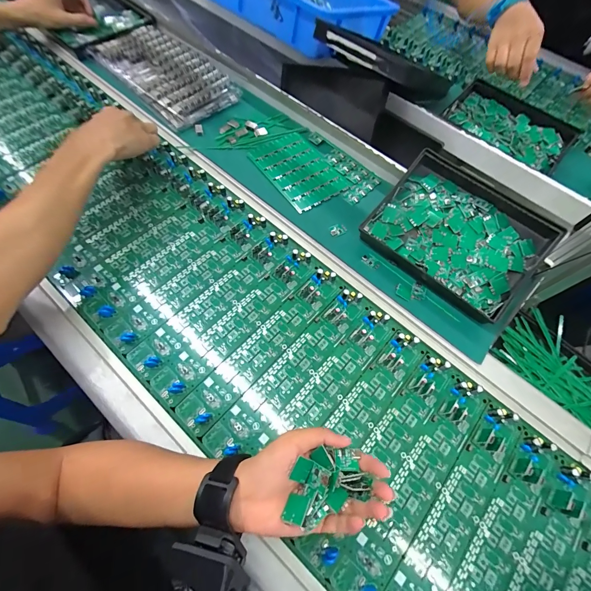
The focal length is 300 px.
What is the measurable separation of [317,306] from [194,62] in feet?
1.985

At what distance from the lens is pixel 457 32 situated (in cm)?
81.8

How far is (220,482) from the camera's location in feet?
0.854

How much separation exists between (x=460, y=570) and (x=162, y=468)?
327mm

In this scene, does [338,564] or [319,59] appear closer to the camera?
[338,564]

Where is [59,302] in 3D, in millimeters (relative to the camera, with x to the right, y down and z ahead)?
(-318, 9, 411)

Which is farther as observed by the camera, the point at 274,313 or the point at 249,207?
the point at 249,207

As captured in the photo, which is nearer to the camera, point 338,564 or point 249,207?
point 338,564

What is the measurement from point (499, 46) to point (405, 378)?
653 millimetres

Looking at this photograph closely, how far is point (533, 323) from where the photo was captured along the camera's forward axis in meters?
0.547

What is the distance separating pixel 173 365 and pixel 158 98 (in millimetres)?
518

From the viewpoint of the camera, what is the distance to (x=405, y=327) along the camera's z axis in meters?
0.436

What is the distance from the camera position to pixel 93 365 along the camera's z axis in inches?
14.62

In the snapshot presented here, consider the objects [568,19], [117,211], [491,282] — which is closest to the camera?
[491,282]

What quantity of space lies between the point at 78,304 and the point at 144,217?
0.166 meters

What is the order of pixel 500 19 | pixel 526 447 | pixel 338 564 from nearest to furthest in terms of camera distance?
pixel 338 564
pixel 526 447
pixel 500 19

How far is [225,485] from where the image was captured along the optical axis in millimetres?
258

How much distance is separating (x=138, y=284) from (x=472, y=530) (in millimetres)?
514

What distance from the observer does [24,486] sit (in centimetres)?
26.4

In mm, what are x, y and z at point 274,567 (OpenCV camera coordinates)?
(-21, 268, 300)

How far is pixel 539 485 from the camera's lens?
0.360 m

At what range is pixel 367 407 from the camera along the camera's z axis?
38.6cm

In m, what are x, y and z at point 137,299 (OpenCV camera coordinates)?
(-0.223, 0.006, 0.429)
